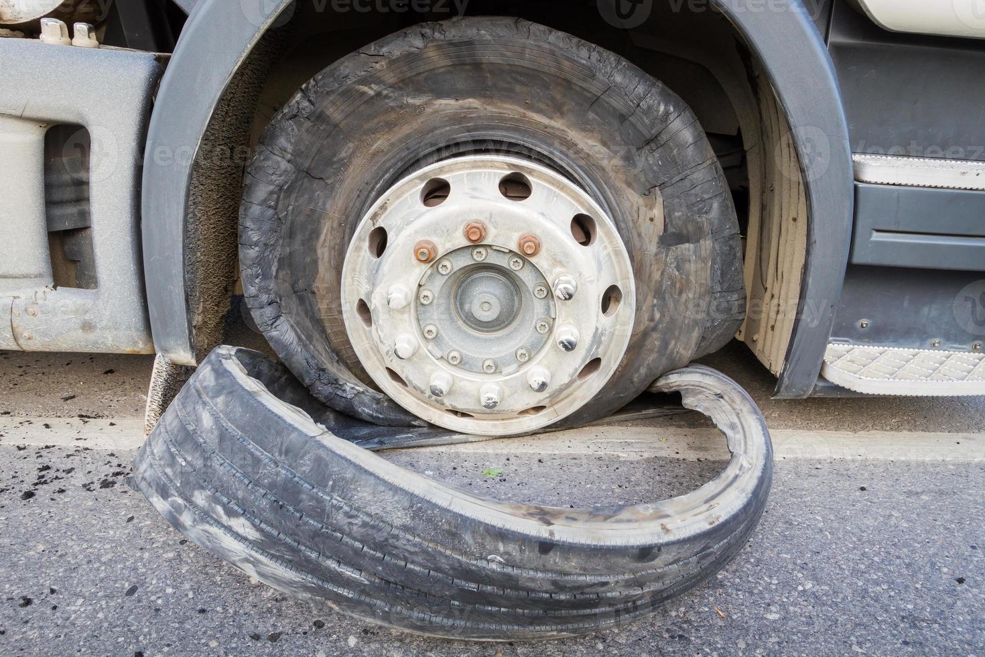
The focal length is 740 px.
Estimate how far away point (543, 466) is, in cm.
170.5
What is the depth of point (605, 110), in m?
1.541
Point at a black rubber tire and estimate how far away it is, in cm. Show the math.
Position in the image: (433, 524)
Opposite edges: (132, 480), (738, 549)
Size in the image = sqrt((738 - 132)^2 + (549 - 480)^2) = 610 px
Real size: about 104.0 cm
Distance from the camera = focal length * real size / size in the image = 740 * 104.0 / 610 = 126.2 cm
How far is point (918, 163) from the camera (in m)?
1.465
